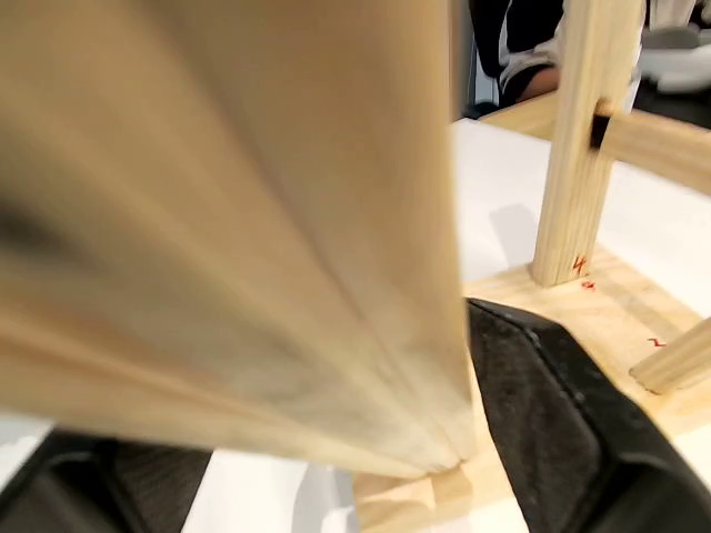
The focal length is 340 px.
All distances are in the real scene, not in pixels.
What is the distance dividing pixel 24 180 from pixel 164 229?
17mm

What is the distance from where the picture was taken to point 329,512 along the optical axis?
0.19 m

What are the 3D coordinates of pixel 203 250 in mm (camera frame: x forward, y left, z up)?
(53, 24, 6)

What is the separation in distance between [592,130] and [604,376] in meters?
0.20

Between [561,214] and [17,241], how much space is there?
26.3cm

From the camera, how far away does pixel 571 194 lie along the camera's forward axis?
21.9 cm

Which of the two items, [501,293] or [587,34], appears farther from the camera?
[501,293]

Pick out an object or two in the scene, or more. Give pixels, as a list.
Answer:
- leg (278, 223)

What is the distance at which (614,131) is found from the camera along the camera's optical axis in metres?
0.19

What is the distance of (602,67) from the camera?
7.12 inches

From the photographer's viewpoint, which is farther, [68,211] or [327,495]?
[327,495]

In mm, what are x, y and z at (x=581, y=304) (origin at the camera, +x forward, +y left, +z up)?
(234, -157, -13)

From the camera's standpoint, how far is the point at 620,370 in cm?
19.7

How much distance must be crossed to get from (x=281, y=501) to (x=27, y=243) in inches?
7.79

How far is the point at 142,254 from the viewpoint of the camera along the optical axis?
0.05m

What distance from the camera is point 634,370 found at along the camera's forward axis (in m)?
0.19

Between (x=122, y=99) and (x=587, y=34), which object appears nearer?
(x=122, y=99)

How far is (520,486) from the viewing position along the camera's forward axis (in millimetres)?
70
